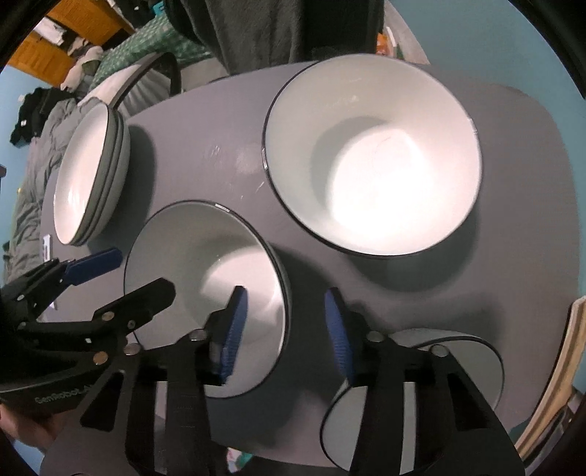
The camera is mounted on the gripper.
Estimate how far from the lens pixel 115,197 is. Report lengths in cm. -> 17 centimetres.
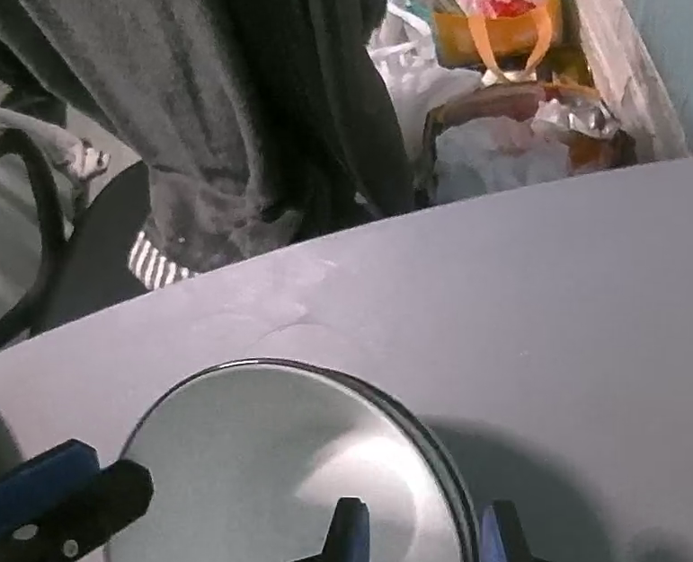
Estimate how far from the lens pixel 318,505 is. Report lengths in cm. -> 17 centimetres.
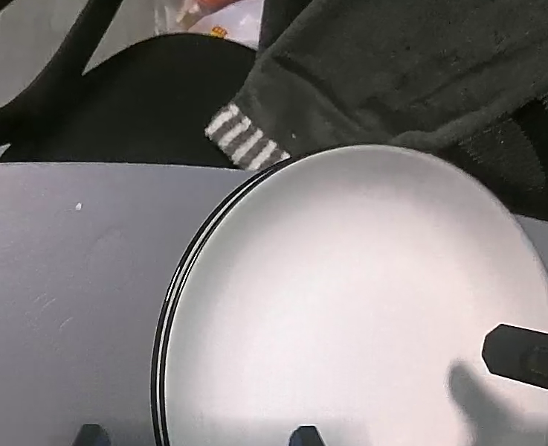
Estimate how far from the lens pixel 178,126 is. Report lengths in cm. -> 40 centimetres.
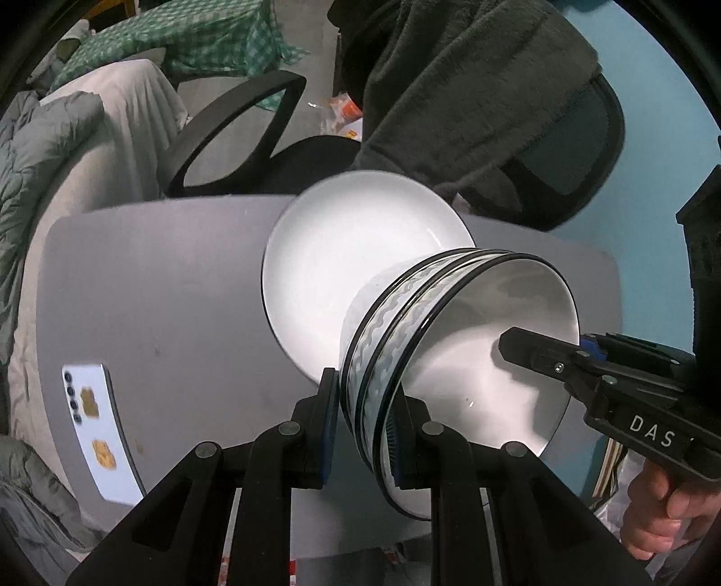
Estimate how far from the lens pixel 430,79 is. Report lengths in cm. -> 28 centimetres.
